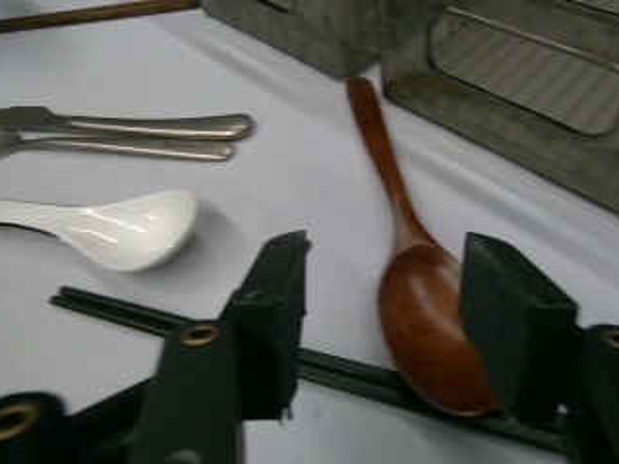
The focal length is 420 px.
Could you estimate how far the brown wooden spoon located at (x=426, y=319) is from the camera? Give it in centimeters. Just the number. 15.0
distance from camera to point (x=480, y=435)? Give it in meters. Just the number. 0.131
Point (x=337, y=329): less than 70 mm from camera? no
